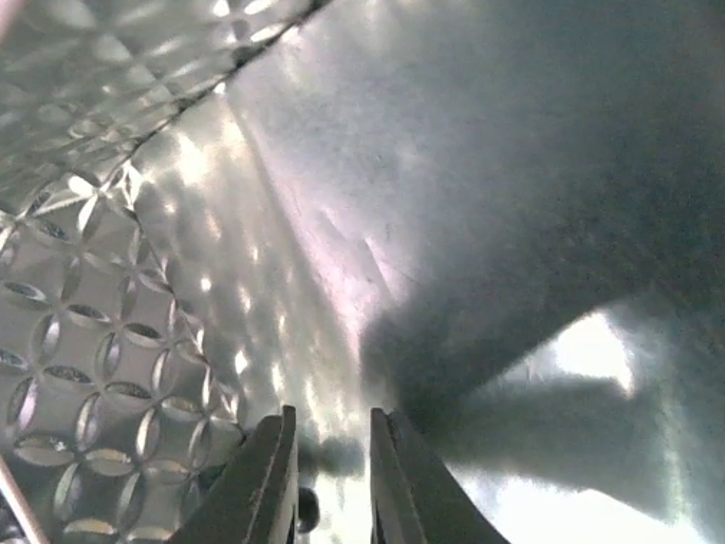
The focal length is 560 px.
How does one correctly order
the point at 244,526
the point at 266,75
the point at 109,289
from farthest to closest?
the point at 109,289 → the point at 266,75 → the point at 244,526

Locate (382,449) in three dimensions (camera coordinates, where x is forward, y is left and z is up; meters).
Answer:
(0.083, -0.003, -0.026)

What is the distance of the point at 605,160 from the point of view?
0.066m

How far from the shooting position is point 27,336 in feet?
0.325

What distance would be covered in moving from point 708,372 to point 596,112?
0.034 metres

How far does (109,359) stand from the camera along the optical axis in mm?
111

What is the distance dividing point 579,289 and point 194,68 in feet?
0.196

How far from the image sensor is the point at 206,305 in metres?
0.121

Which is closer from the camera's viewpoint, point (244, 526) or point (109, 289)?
point (244, 526)

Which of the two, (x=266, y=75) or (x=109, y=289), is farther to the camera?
(x=109, y=289)

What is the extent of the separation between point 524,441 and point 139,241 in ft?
0.286

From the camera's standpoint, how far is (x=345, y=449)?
0.113 m

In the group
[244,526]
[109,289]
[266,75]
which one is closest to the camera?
[244,526]

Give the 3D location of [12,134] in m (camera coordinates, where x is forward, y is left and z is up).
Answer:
(0.066, 0.044, 0.017)

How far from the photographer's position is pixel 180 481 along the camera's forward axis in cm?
11.7

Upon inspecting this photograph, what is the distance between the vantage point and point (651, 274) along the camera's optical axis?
2.71 inches

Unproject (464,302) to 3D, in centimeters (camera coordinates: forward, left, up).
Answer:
(8.6, -1.5, -0.4)

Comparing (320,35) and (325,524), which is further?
(325,524)

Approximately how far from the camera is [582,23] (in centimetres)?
6.2

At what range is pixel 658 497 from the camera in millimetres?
81

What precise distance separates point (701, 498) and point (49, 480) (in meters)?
0.102

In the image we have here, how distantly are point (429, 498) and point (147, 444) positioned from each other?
0.070 metres
